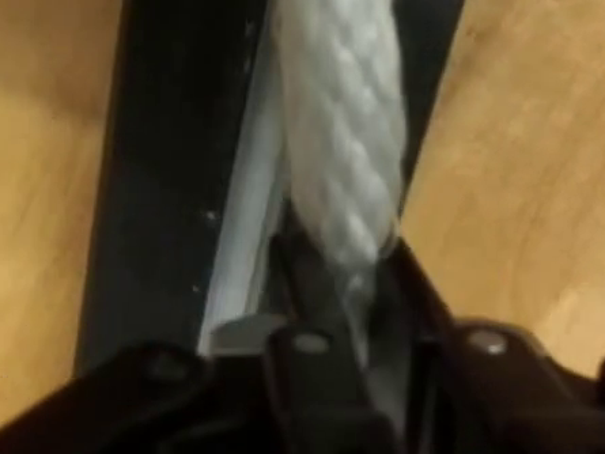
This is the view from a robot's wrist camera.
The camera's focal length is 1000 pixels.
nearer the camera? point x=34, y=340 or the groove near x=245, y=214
the groove near x=245, y=214

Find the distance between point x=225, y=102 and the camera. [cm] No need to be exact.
20 centimeters

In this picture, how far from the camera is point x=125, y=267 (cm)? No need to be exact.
22 centimeters

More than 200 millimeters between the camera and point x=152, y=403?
no

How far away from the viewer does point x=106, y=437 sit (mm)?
105 millimeters

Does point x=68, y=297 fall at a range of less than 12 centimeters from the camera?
no

